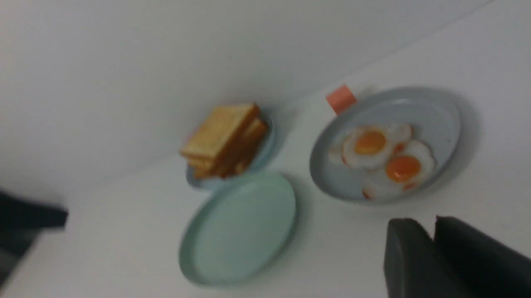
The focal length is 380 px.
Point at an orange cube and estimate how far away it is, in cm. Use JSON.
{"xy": [340, 98], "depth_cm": 53.4}
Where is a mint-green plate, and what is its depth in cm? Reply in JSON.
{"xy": [239, 227], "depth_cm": 52.3}
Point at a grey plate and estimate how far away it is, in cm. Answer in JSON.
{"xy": [439, 120], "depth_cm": 44.5}
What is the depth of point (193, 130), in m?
0.758
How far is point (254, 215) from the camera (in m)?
0.523
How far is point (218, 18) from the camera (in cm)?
57.7
